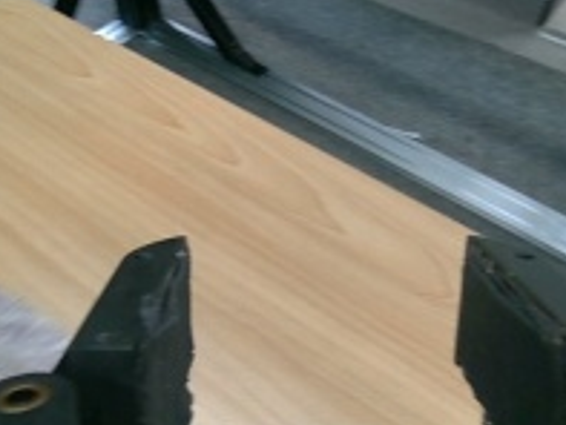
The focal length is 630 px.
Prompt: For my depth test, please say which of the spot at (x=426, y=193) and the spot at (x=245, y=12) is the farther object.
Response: the spot at (x=245, y=12)

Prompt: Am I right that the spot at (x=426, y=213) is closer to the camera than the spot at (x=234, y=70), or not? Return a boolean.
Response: true

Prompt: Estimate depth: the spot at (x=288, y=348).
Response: 0.322 m

